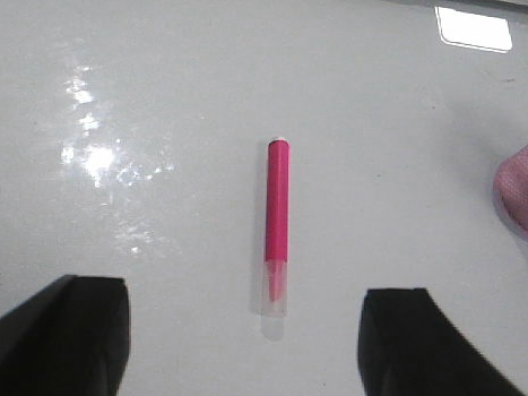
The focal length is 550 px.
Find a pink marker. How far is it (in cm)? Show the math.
Position in the image: (278, 151)
Edge pixels: (274, 315), (279, 138)
Size in pixels = sqrt((279 - 274)**2 + (315 - 138)**2) = 177 px
Actual size ~ 12.6 cm
Depth = focal length * actual size / size in pixels = 550 * 12.6 / 177 = 39.2 cm
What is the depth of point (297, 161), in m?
0.416
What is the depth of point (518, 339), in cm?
39.2
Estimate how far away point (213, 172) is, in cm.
39.6
